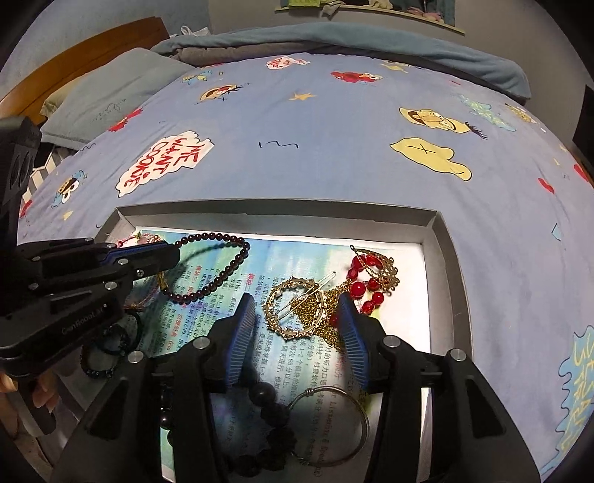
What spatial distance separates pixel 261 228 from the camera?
0.170 metres

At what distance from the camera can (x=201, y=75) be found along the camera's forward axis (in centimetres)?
59.5

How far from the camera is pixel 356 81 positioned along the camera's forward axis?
41.3cm

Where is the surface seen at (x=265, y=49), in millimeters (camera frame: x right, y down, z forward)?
(-119, -802, 689)

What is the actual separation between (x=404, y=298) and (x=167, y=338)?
0.162 metres

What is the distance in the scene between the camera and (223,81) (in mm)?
519

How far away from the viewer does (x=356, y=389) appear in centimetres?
10.3

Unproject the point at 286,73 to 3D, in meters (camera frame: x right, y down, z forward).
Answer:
(-0.020, -0.463, 0.496)

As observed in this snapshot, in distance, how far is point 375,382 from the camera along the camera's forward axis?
0.206ft

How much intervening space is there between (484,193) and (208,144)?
0.352 m

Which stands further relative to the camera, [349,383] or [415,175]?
[415,175]

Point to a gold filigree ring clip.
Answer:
[293,312]

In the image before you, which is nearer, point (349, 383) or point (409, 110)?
point (349, 383)

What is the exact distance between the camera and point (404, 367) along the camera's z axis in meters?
0.062

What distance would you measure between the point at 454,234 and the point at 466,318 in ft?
0.302

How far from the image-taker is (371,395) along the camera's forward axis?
0.324 feet

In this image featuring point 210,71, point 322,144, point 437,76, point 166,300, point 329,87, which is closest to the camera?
point 166,300

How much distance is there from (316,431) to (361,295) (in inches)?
3.37
